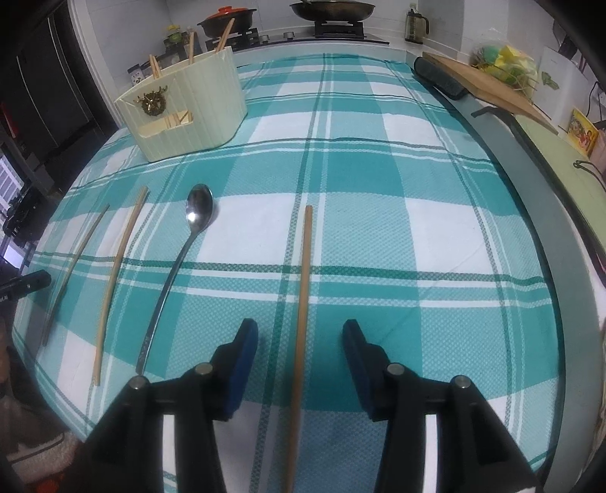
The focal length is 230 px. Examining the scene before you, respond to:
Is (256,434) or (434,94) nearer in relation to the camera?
(256,434)

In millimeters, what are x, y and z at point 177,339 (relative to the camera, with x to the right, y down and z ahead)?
(-91, 58, 151)

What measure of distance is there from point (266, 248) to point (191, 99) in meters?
0.206

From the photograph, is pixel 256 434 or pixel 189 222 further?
pixel 189 222

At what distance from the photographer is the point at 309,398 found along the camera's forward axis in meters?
0.124

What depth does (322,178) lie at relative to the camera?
214 millimetres

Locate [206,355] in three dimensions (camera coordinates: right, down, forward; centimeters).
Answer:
(-6.4, 6.5, 14.3)

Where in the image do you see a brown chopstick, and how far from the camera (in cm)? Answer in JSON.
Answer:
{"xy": [303, 303], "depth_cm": 15.6}

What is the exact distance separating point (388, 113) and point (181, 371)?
1.281 feet

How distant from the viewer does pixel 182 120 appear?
22.6 cm

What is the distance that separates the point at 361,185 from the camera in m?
0.203

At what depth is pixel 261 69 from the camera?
466 mm

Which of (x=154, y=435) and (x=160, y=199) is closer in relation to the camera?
(x=154, y=435)

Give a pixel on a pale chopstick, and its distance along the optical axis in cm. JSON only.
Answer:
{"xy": [114, 273], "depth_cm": 18.4}

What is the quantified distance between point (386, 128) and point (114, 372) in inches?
15.74

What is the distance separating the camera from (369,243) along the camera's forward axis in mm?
171

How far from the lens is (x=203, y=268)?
0.586ft

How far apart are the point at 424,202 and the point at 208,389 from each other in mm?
212

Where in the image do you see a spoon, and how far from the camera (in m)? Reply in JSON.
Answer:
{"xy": [178, 258], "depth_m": 0.184}

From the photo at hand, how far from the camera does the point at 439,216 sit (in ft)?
0.580
